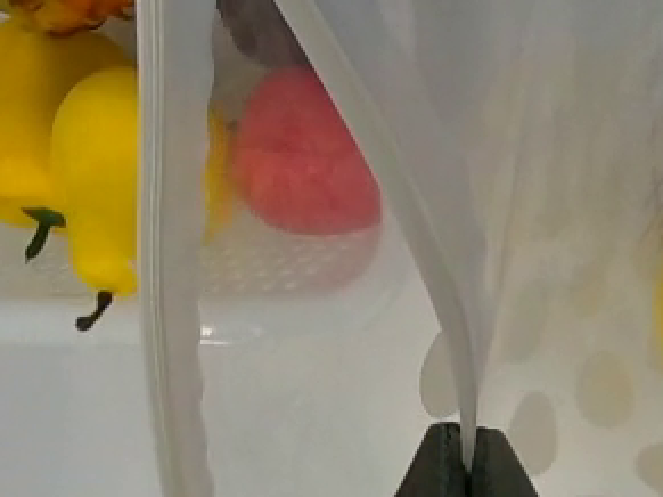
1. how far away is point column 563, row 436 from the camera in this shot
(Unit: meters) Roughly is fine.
About 0.36 meters
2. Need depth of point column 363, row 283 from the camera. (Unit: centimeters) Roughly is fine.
About 29 centimeters
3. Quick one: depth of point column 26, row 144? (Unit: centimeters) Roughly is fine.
About 38 centimeters
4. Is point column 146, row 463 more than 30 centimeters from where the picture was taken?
Yes
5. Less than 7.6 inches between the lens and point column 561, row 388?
No
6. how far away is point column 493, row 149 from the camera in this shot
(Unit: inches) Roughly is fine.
About 14 inches
